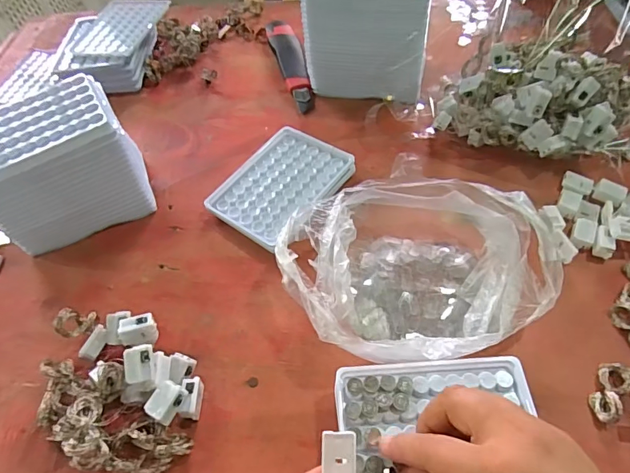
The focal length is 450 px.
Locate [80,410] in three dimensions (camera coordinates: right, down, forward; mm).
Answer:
(-167, 123, 318)

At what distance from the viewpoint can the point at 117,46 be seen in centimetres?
55.9

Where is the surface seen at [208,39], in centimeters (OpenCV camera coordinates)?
(-14.8, -27.4, 62.3)

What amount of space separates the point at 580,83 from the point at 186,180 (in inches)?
16.10

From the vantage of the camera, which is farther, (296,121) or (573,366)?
(296,121)

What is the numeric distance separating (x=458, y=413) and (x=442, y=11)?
58.3 cm

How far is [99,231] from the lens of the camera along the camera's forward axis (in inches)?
17.50

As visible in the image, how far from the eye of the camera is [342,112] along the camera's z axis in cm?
52.9

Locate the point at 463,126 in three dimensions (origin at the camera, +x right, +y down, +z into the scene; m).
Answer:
(0.160, -0.118, 0.481)

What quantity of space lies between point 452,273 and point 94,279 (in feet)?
1.08

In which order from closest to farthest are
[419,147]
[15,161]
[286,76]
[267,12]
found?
[15,161] < [419,147] < [286,76] < [267,12]

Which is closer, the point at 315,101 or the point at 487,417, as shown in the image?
the point at 487,417

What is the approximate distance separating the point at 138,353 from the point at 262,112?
0.32m

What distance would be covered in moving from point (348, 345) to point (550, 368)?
160 mm

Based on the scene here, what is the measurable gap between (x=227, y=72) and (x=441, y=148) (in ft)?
0.97

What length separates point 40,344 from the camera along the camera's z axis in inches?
14.99

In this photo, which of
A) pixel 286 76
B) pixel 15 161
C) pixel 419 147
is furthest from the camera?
pixel 286 76

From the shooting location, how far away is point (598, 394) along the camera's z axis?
0.33m

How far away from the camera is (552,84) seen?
450mm

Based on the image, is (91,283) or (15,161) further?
(91,283)

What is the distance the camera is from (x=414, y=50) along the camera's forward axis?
0.47 m

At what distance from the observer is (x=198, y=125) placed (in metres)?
0.53

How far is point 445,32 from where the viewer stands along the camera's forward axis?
1.988 feet
